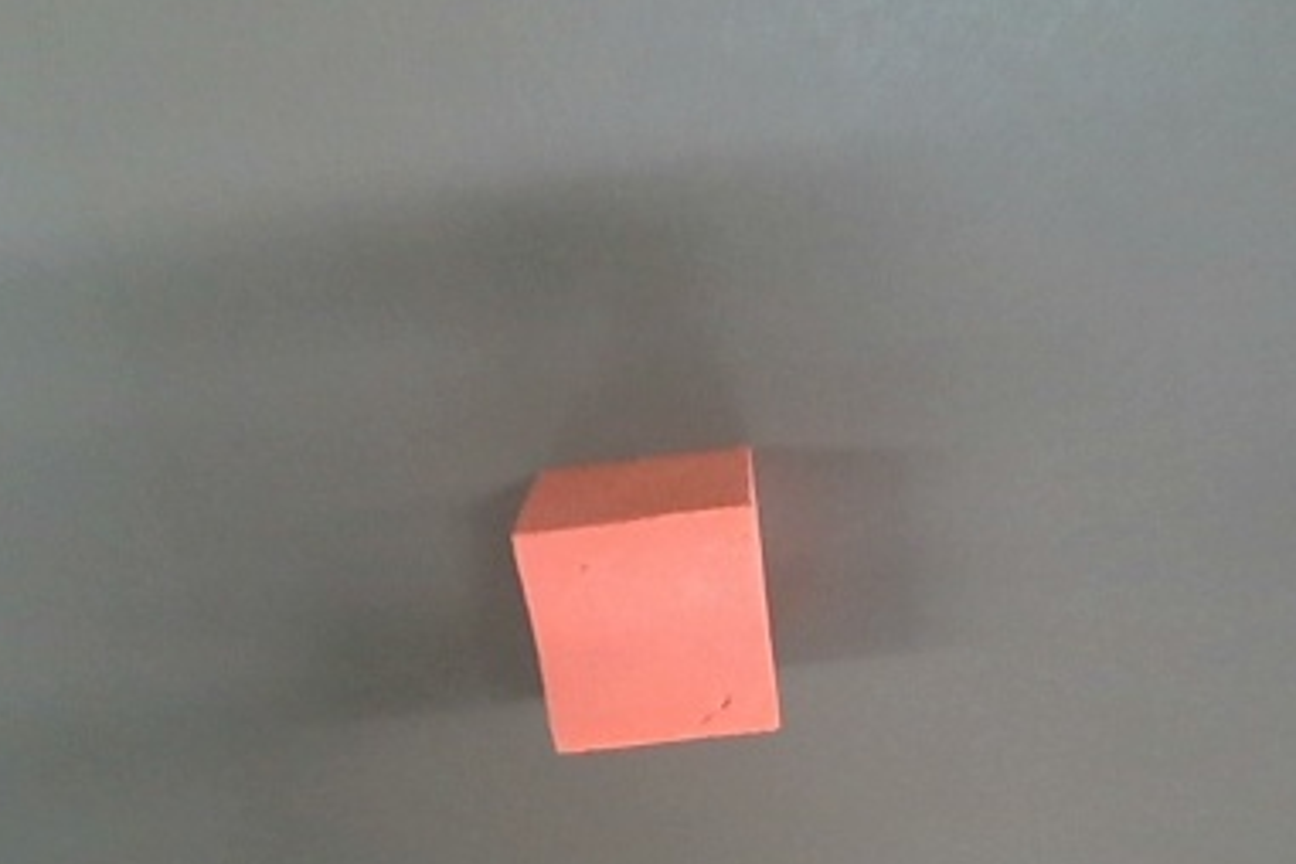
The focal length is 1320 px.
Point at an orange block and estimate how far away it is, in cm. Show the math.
Pixel: (644, 603)
Edge pixels: (528, 615), (764, 589)
Size in pixels = sqrt((764 - 528)^2 + (615 - 589)^2) = 237 px
Actual size: about 6.0 cm
Depth = focal length * actual size / size in pixels = 1320 * 6.0 / 237 = 33.4 cm
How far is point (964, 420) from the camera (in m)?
0.37
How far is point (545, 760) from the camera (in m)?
0.41
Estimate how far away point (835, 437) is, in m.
0.38
